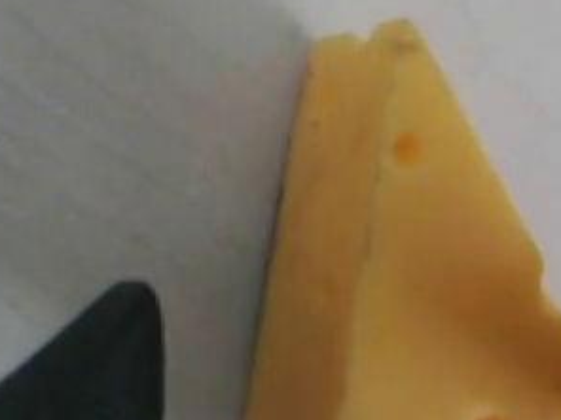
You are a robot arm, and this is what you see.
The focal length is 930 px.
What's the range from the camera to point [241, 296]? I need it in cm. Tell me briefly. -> Point [241, 296] sits 14.8 cm from the camera.
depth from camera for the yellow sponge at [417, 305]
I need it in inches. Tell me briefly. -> The depth of the yellow sponge at [417, 305] is 4.4 in.
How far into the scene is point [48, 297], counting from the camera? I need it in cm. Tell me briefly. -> The range from the camera to point [48, 297] is 14.3 cm.
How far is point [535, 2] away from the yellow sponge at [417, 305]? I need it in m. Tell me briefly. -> The vector from point [535, 2] to the yellow sponge at [417, 305] has a length of 0.068 m.
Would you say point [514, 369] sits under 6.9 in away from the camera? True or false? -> True.
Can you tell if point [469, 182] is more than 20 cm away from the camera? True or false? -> False.
